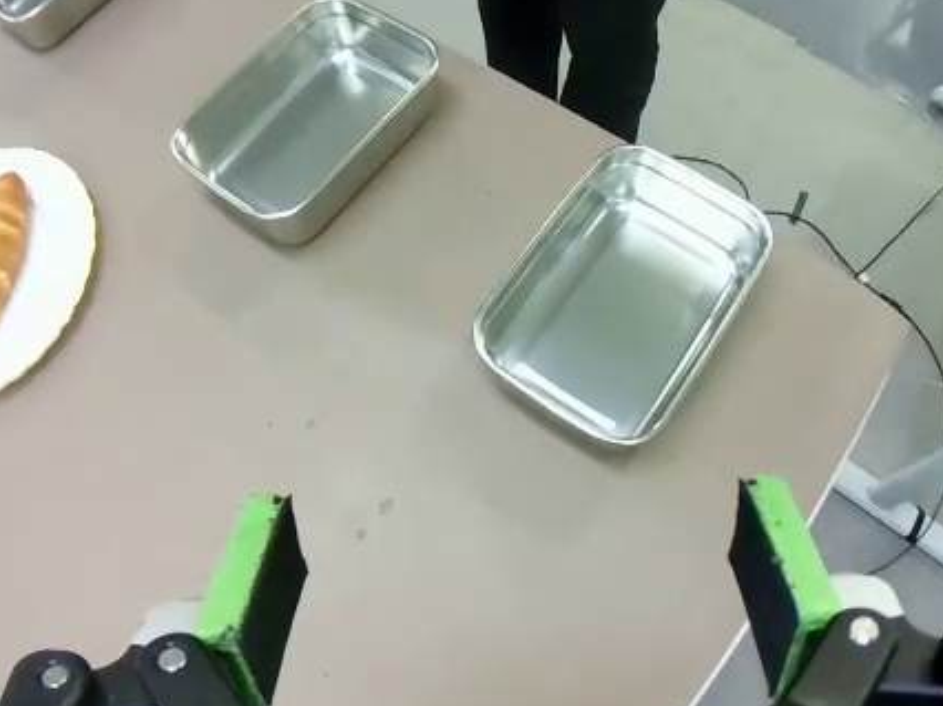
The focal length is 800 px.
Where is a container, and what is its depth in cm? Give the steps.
Location: (333, 94)
Edge pixels: (228, 203), (399, 23)
Size in the image = √((399 − 228)² + (203 − 23)²) = 248 px
Physical size ≈ 18.7 cm
Depth = focal length × physical size ÷ size in the image = 800 × 18.7 ÷ 248 = 60.3 cm
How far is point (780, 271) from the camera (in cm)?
53.7
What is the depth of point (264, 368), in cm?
52.3
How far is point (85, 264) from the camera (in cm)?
54.8
